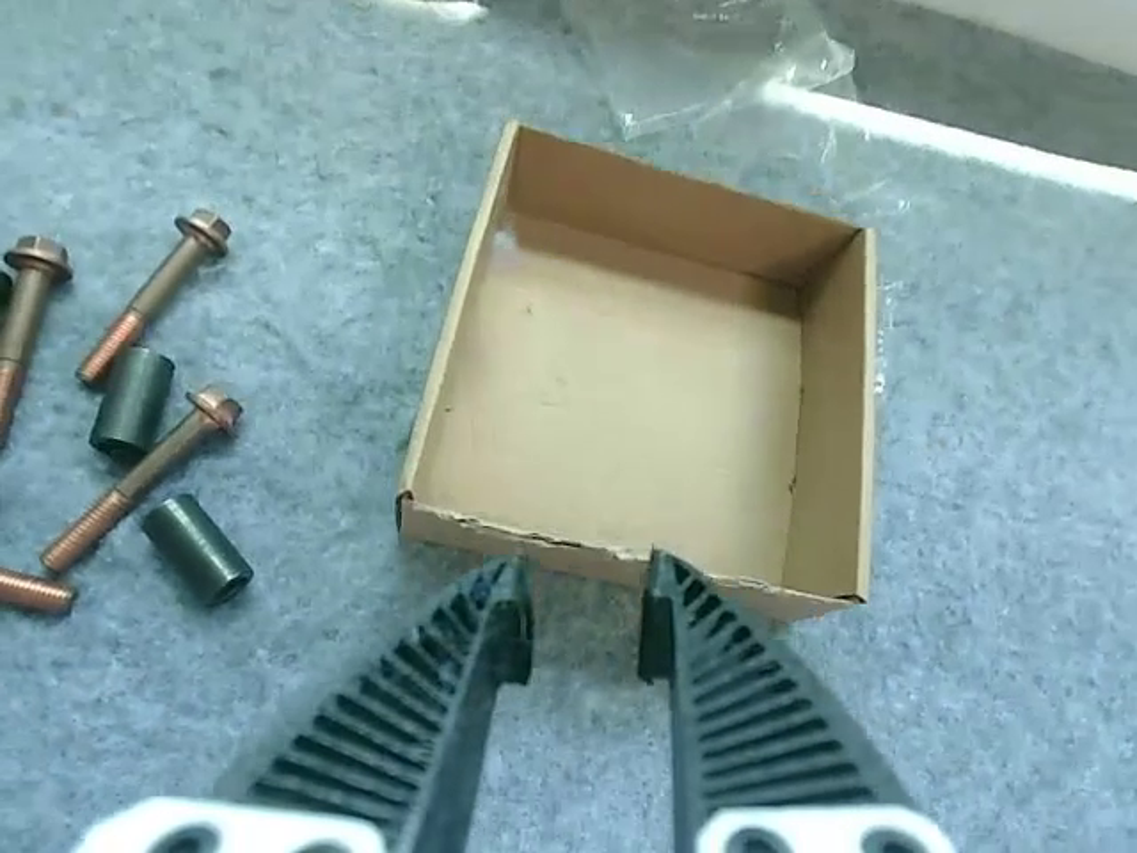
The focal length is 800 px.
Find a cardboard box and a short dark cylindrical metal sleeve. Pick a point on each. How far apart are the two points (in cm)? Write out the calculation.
Cardboard box: pixel (649, 381), depth: about 32.5 cm
Short dark cylindrical metal sleeve: pixel (180, 528), depth: about 25.1 cm
Gap in the image plane: about 16.0 cm
Depth gap = 32.5 - 25.1 = 7.4 cm
Straight-line distance = sqrt(gap in the image plane^2 + depth gap^2) = sqrt(16.0^2 + 7.4^2) = 17.6 cm
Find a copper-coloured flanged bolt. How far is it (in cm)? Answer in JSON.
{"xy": [215, 413], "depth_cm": 26.8}
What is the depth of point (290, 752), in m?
0.083
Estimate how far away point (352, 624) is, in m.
0.265
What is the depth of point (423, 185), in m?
0.338
